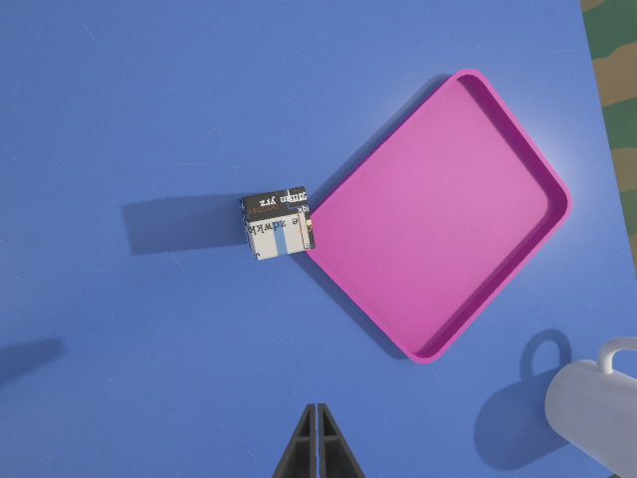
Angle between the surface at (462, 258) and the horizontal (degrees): 0
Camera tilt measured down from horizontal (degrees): 77
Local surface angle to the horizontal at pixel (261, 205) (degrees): 0
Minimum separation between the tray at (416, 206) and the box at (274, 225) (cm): 0.6
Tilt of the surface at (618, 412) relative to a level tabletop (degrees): 90
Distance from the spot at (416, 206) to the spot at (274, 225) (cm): 14.5
